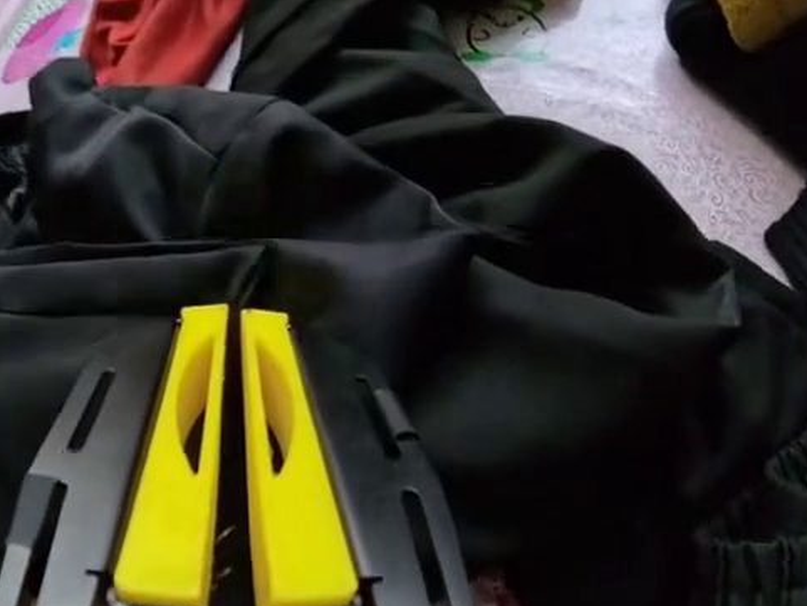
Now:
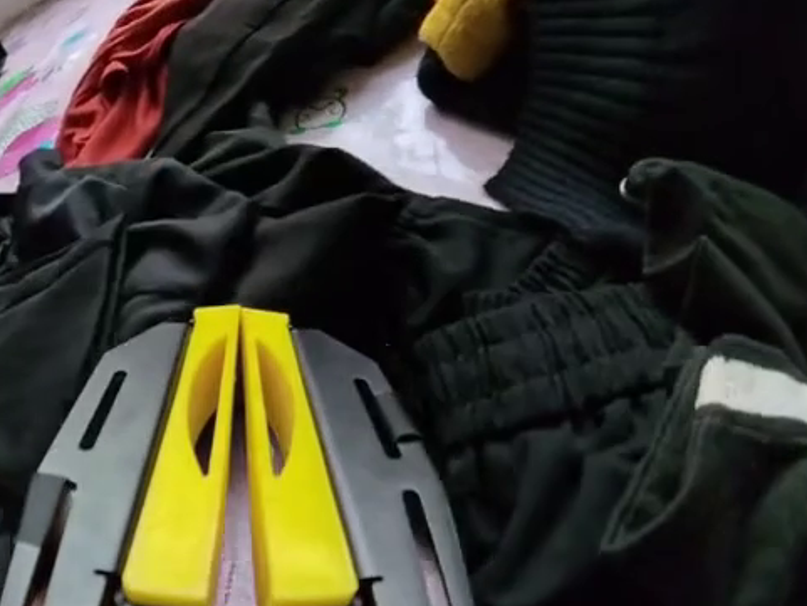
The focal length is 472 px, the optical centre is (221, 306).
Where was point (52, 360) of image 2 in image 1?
hidden
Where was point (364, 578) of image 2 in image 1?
on the gripper
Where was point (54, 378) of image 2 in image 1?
hidden
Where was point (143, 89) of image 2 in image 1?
out of view
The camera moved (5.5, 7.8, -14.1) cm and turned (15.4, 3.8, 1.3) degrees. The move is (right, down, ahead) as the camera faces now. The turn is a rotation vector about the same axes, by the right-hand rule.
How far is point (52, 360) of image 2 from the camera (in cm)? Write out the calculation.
Match in image 1: hidden, so can't triangulate
Depth ≈ 30.6 cm
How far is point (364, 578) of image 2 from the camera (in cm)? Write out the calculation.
Match in image 1: it moves with the camera, so can't triangulate
Depth ≈ 5.8 cm
